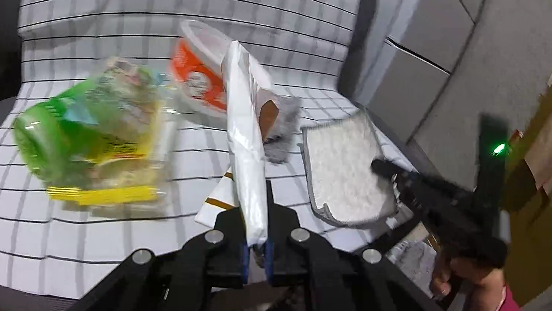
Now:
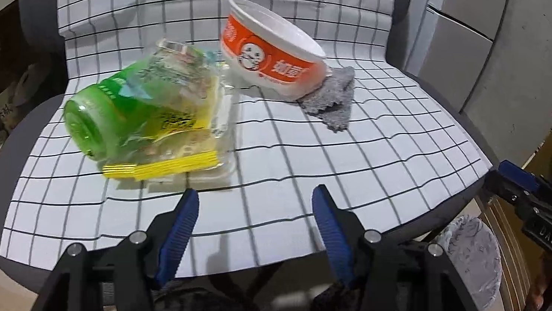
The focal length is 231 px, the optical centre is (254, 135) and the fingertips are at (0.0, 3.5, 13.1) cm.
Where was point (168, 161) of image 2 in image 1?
[108, 189]
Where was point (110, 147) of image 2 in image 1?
[55, 168]
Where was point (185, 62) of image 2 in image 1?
[133, 85]
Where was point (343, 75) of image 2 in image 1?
[287, 106]
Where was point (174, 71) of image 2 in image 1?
[120, 94]
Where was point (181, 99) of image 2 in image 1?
[124, 125]
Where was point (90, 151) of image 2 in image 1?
[37, 169]
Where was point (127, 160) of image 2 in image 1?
[71, 182]
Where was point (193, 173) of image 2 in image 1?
[131, 203]
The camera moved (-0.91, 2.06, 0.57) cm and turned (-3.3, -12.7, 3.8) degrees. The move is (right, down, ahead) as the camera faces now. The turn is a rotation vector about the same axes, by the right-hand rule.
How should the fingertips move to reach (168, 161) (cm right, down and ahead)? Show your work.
In image 1: (108, 189)
Lens distortion: too large to triangulate
Depth ~ 17.4 cm
Right of the camera ~ -6.8 cm
Down from the camera ~ 2.1 cm
From the fingertips = (right, down, depth) - fingertips = (-6.8, 2.1, 17.4) - (0.0, 3.5, 13.1) = (-6.8, -1.4, 4.3) cm
Is that point where the fingertips would close? no
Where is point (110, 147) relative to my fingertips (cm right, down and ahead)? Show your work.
In image 1: (55, 168)
Lens distortion: too large to triangulate
Depth ~ 17.4 cm
Right of the camera ~ -12.6 cm
Down from the camera ~ 1.1 cm
From the fingertips = (right, down, depth) - fingertips = (-12.6, 1.1, 17.4) - (0.0, 3.5, 13.1) = (-12.6, -2.4, 4.3) cm
Is that point where the fingertips would close? no
